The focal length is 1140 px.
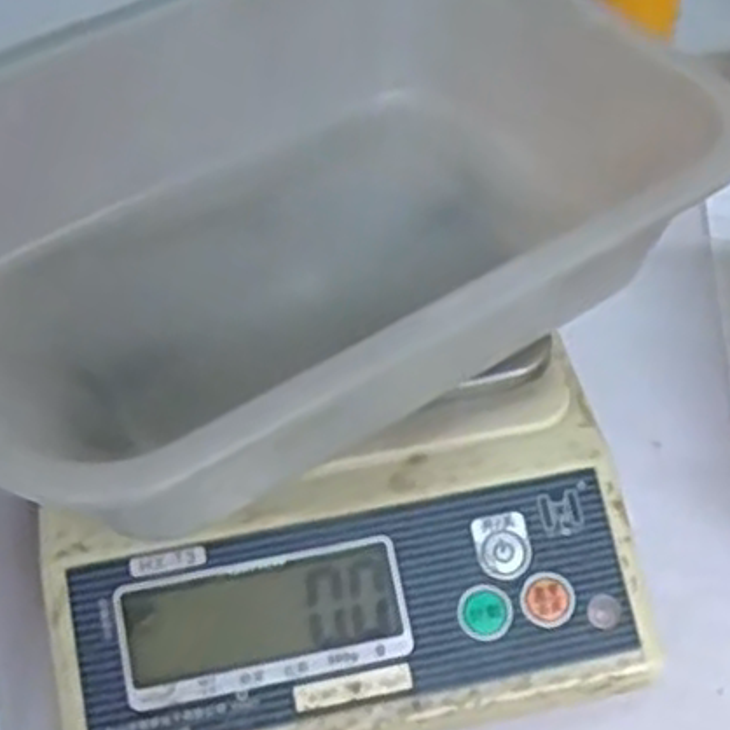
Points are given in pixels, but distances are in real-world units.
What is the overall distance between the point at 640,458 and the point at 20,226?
0.27 m

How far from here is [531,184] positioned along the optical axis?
471 mm

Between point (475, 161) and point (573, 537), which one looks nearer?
point (573, 537)

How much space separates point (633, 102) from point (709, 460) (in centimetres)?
15.0

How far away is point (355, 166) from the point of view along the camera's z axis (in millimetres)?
489

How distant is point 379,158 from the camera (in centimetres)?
49.0

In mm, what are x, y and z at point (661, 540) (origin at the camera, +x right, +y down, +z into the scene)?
(118, 70, 448)

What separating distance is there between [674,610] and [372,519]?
126mm

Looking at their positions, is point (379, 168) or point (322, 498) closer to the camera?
point (322, 498)

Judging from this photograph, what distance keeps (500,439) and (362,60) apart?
0.18 m

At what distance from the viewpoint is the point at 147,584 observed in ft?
1.26

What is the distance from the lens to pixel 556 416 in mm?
414

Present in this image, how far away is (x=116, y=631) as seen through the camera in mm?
377

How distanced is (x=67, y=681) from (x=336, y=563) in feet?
0.32

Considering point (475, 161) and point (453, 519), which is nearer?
point (453, 519)

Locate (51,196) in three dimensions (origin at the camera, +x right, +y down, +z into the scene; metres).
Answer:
(-0.121, -0.065, 0.450)

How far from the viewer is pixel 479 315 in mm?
348

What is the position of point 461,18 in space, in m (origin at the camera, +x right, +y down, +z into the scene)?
(0.041, -0.144, 0.487)

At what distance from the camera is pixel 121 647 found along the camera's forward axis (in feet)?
1.23

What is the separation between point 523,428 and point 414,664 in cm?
9.3

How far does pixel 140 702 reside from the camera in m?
0.37
